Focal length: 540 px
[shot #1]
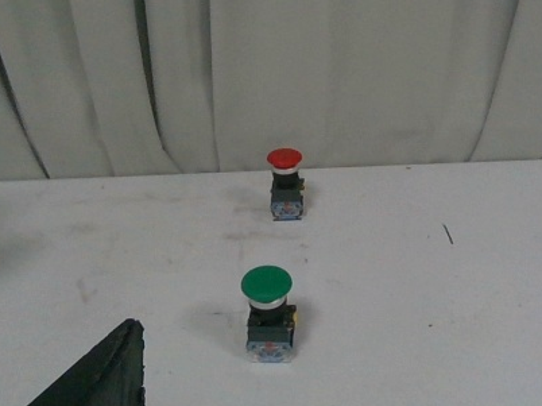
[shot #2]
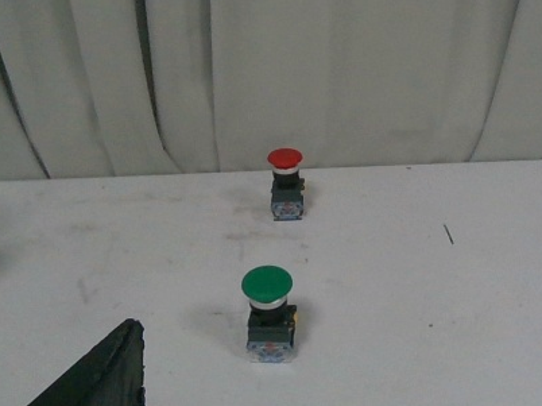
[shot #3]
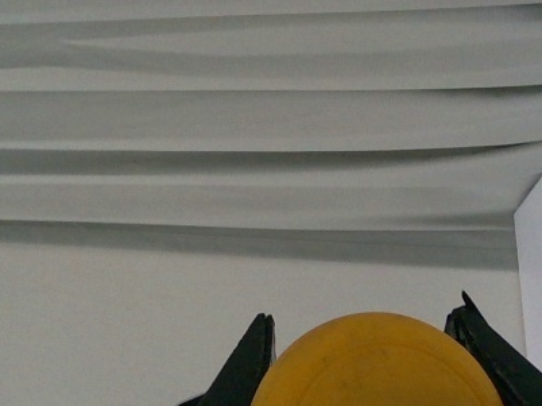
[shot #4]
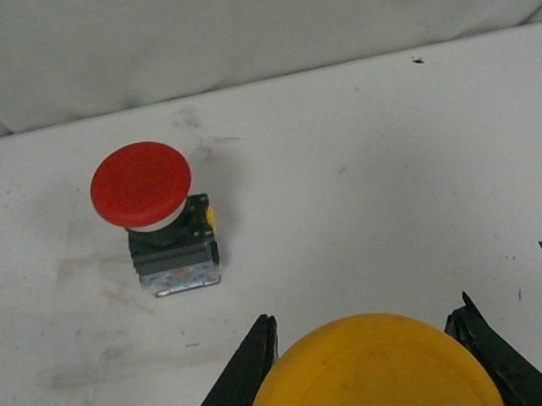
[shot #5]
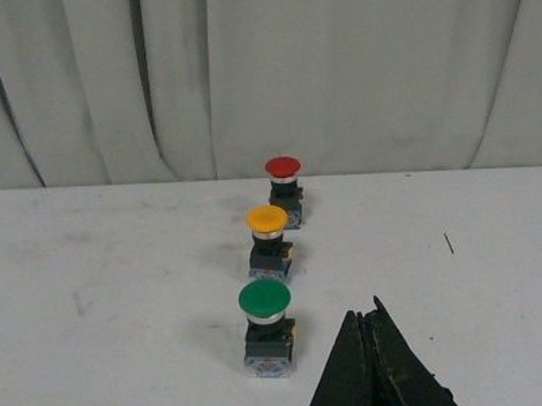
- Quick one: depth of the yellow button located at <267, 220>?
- 0.489m, roughly.
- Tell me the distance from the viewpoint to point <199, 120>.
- It's about 0.652m away.
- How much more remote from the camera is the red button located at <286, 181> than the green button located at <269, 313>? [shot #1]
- It's 0.184m deeper.
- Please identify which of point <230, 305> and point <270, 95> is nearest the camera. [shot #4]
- point <230, 305>
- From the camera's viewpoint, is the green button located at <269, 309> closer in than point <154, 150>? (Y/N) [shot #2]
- Y
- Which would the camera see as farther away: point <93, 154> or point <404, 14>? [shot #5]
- Point <93, 154> is further away.
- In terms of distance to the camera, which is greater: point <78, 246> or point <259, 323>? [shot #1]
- Point <78, 246> is the more distant one.
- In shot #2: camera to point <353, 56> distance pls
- About 0.607m from the camera.
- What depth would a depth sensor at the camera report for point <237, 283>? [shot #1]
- It's roughly 0.523m from the lens.
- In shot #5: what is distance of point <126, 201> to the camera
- The camera is 0.681m from point <126, 201>.
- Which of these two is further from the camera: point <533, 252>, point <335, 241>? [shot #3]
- Point <335, 241> is more distant.
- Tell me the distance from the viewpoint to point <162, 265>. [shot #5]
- That's 0.565m.
